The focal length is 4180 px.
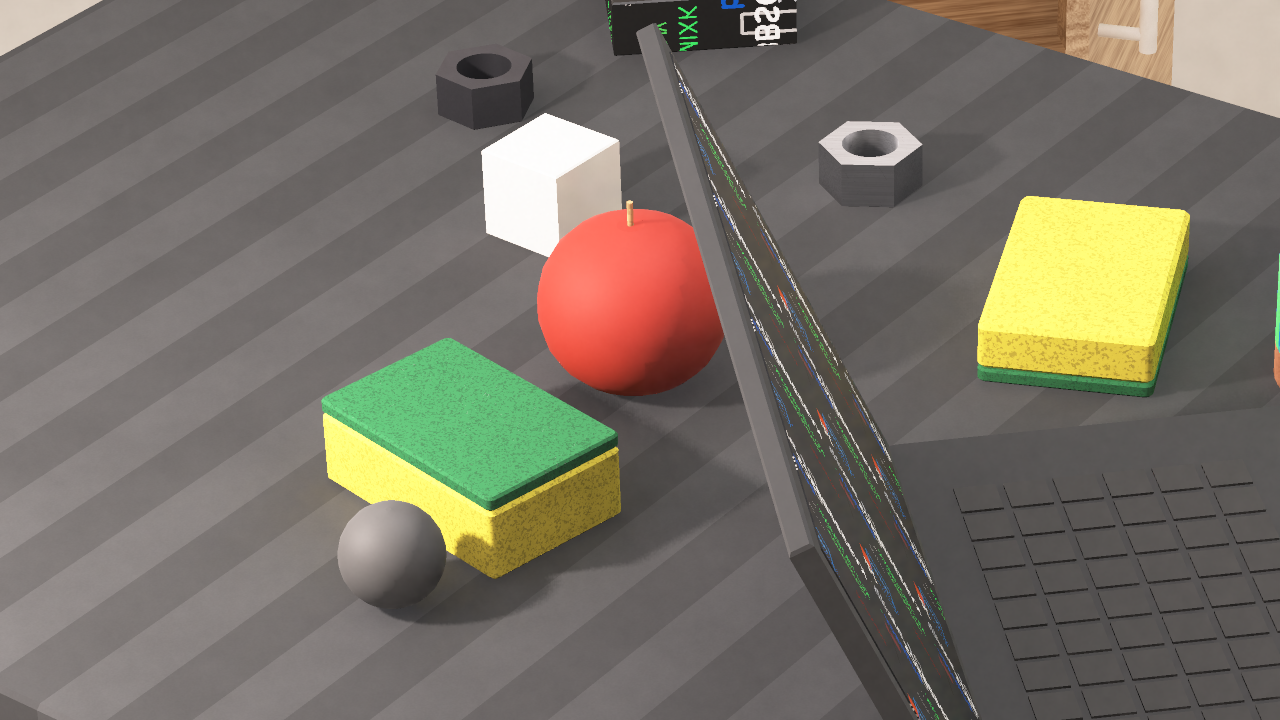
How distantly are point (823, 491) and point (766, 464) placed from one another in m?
0.05

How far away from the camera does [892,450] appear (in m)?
1.59

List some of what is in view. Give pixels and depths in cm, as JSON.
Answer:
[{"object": "ball", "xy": [391, 554], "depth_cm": 151.1}, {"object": "cube", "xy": [548, 182], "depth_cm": 172.9}]

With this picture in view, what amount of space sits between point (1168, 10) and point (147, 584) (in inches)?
53.07

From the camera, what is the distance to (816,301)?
1713 mm

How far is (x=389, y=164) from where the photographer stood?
1824mm

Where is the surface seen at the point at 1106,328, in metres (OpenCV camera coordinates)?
(0.183, -0.012, 1.637)

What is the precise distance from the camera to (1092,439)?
1596 millimetres

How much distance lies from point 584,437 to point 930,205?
0.28 metres

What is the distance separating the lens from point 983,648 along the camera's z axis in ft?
4.86

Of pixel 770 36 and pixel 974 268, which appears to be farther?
pixel 770 36

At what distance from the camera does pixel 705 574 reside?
1.55 m

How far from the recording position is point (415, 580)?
4.972 feet

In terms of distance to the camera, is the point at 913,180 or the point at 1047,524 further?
the point at 913,180

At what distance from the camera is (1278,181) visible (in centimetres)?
178.5

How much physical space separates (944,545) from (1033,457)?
0.225 ft

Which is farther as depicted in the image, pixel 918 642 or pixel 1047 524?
pixel 1047 524

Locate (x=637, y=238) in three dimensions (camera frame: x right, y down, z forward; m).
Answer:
(-0.001, -0.047, 1.623)
